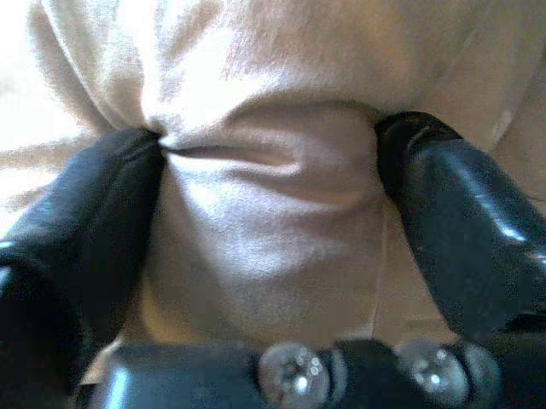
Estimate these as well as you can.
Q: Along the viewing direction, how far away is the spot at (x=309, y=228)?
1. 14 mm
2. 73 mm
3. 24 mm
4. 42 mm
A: 2. 73 mm
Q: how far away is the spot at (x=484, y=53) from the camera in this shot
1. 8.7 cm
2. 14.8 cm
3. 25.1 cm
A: 1. 8.7 cm
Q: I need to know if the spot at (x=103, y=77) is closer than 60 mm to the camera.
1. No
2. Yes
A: 1. No
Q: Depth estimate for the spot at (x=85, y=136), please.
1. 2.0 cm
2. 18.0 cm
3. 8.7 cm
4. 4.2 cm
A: 3. 8.7 cm
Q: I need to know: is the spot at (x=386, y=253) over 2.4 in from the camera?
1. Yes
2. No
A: 1. Yes
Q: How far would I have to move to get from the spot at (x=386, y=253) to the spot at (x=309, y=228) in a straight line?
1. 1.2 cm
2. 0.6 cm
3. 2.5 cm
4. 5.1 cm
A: 3. 2.5 cm
